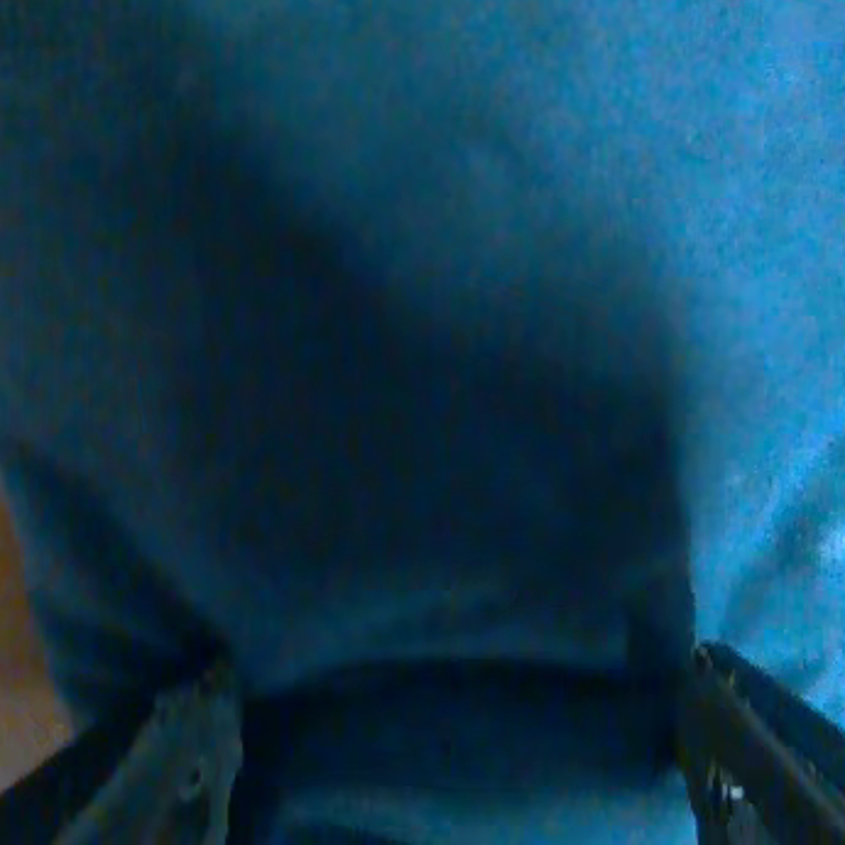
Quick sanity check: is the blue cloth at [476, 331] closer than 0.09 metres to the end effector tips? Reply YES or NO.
YES

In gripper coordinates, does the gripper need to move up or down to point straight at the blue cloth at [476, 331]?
up

